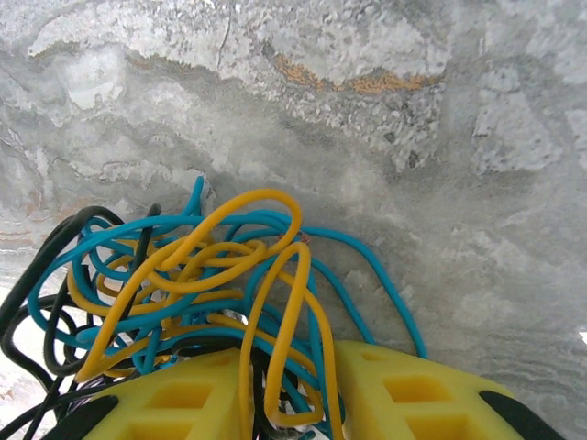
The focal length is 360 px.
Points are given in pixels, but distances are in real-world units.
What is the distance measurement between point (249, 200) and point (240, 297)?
1.00 inches

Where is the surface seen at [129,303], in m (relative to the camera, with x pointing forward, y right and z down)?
(0.074, -0.034, 0.017)

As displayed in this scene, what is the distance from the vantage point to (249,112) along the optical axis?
0.087 m

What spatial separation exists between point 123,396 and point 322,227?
53 millimetres

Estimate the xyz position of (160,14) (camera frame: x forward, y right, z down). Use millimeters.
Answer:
(90, -34, -52)

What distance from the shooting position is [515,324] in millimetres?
75

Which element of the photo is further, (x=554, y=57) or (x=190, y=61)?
(x=190, y=61)

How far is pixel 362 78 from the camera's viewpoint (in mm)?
76

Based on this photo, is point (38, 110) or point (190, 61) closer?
point (190, 61)

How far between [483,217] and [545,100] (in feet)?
0.079

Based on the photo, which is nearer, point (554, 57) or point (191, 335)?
point (554, 57)

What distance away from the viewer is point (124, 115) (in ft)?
0.332

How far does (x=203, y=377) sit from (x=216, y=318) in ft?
0.054

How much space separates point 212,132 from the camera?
0.092 m

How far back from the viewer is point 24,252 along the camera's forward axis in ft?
0.434

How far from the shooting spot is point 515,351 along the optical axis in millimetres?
76

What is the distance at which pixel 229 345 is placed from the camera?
84mm
